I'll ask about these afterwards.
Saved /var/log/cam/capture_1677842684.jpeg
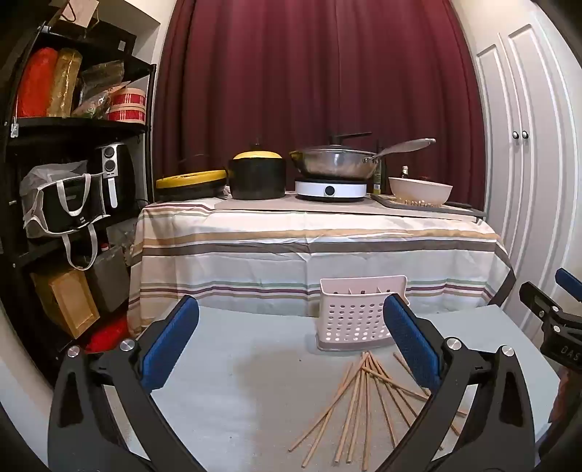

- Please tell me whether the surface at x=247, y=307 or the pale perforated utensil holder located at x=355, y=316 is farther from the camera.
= surface at x=247, y=307
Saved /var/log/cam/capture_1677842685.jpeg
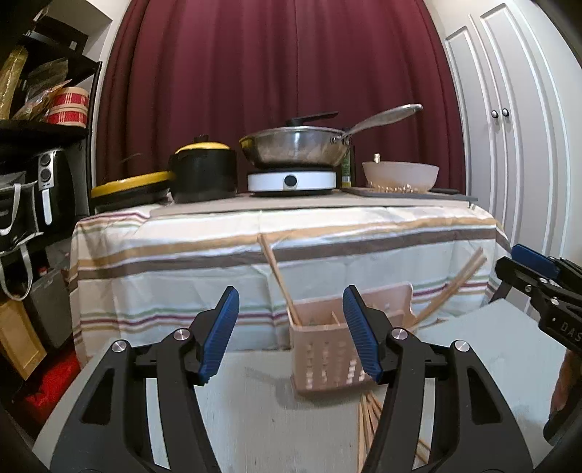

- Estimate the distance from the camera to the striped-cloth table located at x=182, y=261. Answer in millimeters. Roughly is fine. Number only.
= 429
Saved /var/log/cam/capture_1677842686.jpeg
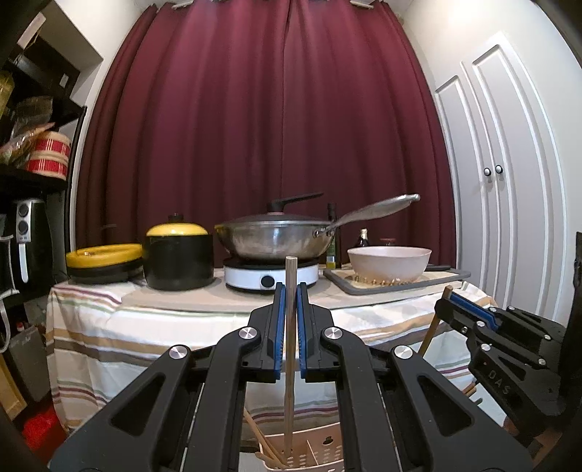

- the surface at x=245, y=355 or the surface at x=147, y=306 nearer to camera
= surface at x=245, y=355
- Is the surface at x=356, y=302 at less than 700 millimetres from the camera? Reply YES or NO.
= YES
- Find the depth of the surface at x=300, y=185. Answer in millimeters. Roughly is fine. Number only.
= 889
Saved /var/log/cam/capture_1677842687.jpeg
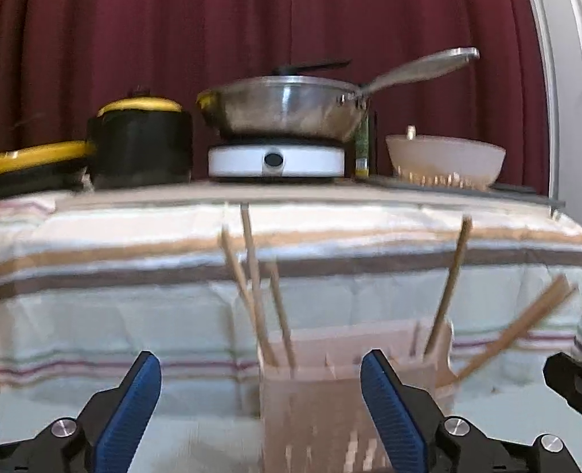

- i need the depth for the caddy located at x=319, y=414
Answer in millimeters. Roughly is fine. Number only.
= 246
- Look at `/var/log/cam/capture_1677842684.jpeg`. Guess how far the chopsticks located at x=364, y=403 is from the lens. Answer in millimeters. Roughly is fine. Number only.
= 286
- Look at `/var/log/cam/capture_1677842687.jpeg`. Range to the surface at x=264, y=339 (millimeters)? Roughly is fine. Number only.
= 278
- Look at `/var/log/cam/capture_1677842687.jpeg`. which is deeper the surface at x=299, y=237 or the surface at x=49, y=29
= surface at x=49, y=29
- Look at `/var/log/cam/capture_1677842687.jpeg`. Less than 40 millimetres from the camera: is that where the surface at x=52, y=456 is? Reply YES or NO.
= NO
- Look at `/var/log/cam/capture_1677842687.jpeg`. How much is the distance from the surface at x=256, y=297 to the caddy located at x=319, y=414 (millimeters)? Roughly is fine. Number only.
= 105
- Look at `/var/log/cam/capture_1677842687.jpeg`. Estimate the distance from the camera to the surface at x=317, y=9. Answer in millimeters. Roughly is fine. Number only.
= 858
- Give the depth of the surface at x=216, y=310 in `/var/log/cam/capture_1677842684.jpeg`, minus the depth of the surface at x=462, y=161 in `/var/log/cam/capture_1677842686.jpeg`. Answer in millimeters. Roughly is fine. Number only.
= -273
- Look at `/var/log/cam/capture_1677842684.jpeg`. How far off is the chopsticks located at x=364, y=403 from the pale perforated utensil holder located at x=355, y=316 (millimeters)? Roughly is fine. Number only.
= 171
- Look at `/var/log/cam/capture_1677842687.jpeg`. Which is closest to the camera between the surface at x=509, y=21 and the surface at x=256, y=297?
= surface at x=256, y=297
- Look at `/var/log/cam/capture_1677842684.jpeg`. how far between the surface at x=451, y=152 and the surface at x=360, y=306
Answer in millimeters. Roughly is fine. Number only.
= 996
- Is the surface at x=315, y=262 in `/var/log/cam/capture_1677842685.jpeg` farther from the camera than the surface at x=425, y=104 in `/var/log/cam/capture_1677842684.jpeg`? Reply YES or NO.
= NO
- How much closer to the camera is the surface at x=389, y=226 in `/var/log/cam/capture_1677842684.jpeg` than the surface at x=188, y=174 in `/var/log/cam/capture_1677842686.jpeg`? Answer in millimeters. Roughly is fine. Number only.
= 280
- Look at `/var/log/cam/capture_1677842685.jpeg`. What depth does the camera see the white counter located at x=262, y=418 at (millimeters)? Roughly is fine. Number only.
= 230
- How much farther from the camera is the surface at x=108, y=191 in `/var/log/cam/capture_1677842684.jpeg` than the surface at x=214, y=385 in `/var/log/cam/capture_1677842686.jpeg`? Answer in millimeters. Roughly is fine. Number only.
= 587
